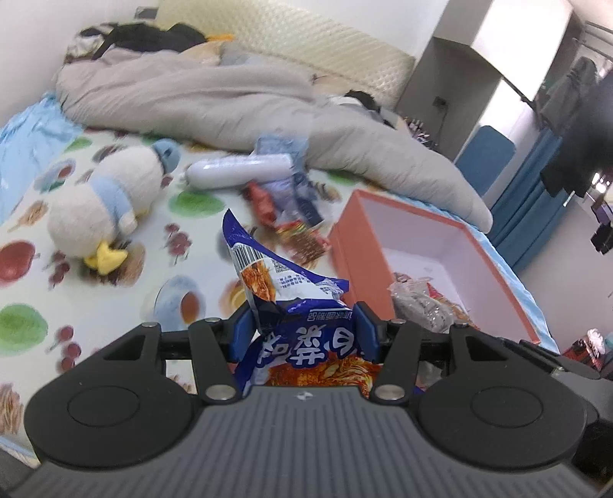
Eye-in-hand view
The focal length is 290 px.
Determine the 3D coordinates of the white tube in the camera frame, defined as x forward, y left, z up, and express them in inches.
(21.0, 5.6, 5.4)

